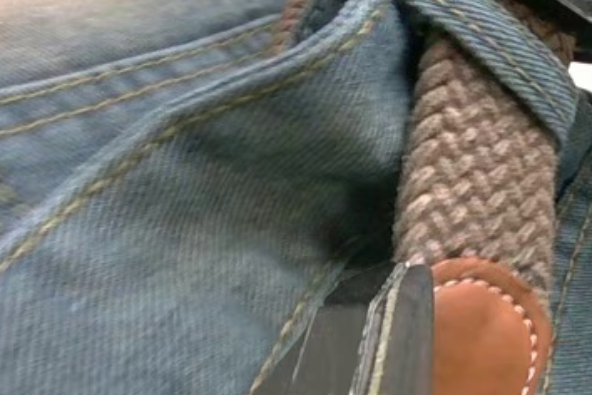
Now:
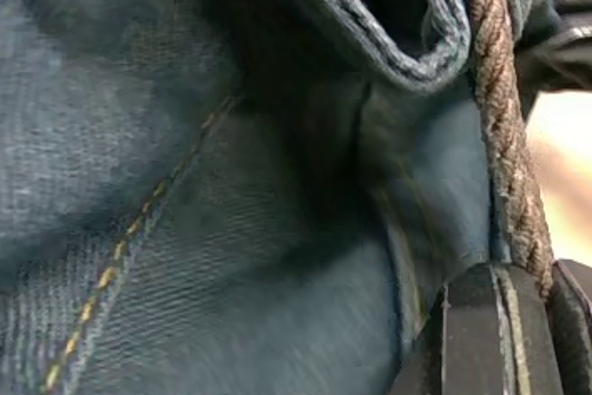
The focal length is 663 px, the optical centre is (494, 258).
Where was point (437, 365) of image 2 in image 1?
on the gripper
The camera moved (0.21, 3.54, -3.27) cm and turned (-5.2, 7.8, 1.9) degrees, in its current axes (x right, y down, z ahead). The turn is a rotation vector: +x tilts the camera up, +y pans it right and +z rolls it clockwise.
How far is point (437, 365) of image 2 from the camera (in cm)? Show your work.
Same point in image 1: it moves with the camera, so can't triangulate
Estimated depth ≈ 7.0 cm
